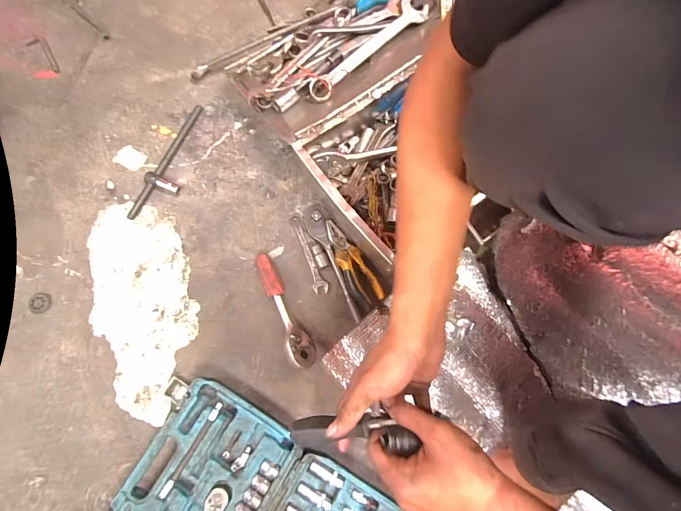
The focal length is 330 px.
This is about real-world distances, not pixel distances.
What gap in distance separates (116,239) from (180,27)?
0.46 m

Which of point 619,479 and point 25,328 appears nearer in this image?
point 619,479

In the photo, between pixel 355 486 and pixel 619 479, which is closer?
pixel 619 479

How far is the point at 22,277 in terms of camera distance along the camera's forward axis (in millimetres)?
572

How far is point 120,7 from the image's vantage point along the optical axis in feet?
2.29

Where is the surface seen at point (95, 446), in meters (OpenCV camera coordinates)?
(-0.381, 0.297, 0.512)

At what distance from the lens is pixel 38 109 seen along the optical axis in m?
0.65

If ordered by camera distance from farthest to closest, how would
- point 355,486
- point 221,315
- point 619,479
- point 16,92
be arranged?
1. point 16,92
2. point 221,315
3. point 355,486
4. point 619,479

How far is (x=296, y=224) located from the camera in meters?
0.58

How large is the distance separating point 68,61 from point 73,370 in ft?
2.01

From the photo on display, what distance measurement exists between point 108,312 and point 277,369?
30.5cm

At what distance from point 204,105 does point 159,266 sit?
31.9cm

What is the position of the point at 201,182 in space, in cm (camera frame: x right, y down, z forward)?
(-25.3, -13.3, 60.1)

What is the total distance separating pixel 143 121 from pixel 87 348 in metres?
0.42

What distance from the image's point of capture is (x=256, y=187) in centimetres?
59.9

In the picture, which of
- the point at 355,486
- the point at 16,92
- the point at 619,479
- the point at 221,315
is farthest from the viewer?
the point at 16,92

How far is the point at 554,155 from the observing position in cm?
16.7

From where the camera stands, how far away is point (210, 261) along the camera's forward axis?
569mm

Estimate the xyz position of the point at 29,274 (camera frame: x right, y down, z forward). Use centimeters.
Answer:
(-54.1, 3.3, 57.3)

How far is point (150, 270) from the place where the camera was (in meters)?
0.57

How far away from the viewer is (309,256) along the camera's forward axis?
56.2cm

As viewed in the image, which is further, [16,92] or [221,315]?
[16,92]

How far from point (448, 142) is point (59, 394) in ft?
2.23
